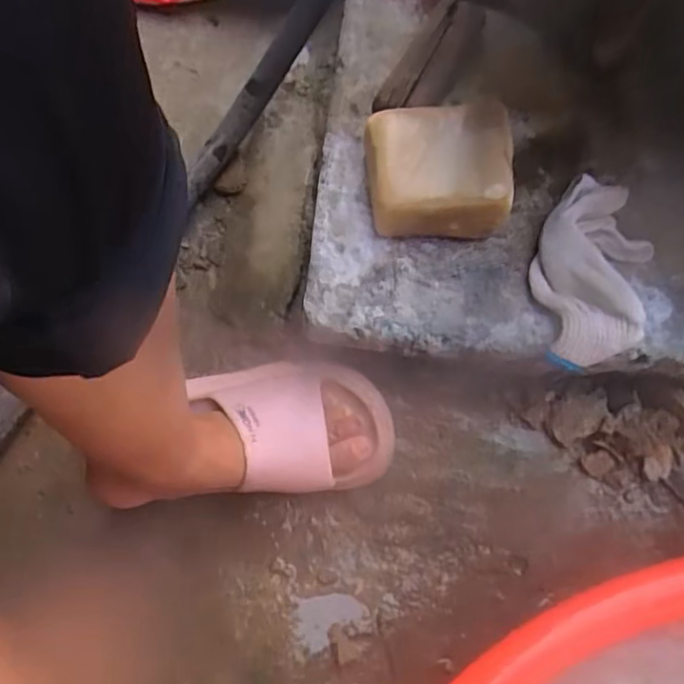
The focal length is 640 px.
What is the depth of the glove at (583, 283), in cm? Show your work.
Edges: (590, 175), (570, 367)
Actual size ≈ 13.9 cm
Size in the image = √((590 − 570)² + (367 − 175)²) = 193 px
Depth = focal length × actual size / size in the image = 640 × 13.9 / 193 = 46.1 cm
